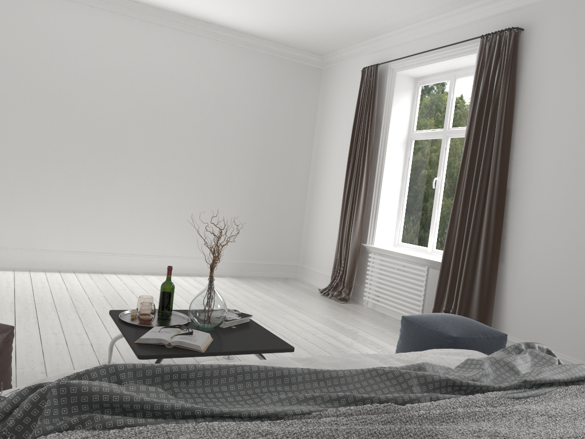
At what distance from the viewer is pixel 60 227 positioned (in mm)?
5521

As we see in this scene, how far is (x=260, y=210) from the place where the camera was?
6666 mm

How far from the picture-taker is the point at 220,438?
42.7 inches

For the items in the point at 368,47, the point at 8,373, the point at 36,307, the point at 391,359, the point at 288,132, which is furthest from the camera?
the point at 288,132

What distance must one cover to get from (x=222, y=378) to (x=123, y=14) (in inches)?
209

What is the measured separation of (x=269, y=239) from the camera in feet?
22.2

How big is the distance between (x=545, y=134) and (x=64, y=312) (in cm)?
398

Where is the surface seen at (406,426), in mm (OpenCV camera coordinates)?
(276, 502, 1229)

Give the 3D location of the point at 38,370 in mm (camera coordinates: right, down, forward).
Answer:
(-1381, 822, 2755)

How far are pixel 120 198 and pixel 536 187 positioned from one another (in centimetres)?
429

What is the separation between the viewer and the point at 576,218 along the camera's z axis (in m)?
3.65

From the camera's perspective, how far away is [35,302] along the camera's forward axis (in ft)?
13.5

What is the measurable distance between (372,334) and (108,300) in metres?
2.33

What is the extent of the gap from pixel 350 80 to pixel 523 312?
3.55m

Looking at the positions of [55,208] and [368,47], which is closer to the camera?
[55,208]

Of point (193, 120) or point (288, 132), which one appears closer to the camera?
point (193, 120)

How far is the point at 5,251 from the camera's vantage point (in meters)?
5.28

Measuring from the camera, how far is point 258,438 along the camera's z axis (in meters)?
1.10

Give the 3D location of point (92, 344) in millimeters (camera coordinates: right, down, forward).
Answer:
(-1297, 809, 3282)

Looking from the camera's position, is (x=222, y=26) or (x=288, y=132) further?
(x=288, y=132)

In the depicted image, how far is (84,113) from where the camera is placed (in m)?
5.53

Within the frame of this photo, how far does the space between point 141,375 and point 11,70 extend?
4.99m

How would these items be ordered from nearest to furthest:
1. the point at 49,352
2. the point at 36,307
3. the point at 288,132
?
the point at 49,352, the point at 36,307, the point at 288,132
